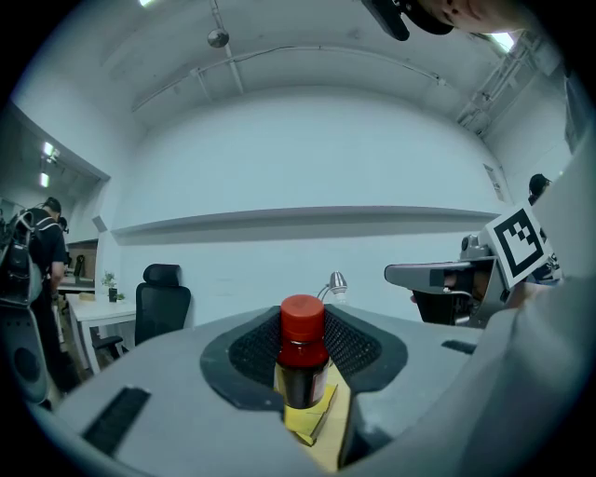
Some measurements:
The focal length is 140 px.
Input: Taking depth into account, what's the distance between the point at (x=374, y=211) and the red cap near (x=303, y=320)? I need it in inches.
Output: about 38.9 inches
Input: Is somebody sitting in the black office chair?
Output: No, it's empty.
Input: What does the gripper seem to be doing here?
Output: It seems to be gripping a small bottle between its jaws.
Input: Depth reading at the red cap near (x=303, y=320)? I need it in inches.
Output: about 3.3 inches
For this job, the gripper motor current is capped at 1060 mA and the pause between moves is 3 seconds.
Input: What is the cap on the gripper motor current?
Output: 1060 mA
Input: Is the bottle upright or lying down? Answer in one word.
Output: Upright
